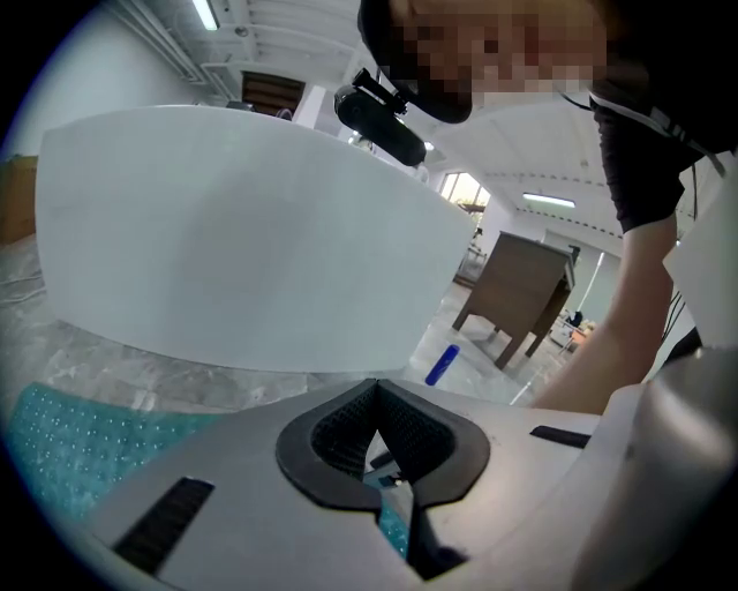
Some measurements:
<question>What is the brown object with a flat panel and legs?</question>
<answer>The brown object with a flat panel and legs appears to be a piece of furniture, such as a table or a desk.</answer>
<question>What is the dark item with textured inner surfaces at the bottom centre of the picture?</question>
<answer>A pair of gripper jaws</answer>
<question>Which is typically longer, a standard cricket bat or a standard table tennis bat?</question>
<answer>A standard cricket bat is typically longer than a standard table tennis bat.</answer>
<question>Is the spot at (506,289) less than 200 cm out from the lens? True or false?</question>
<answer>True.</answer>
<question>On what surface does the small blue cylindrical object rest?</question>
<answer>The small blue cylindrical object rests on the grey floor.</answer>
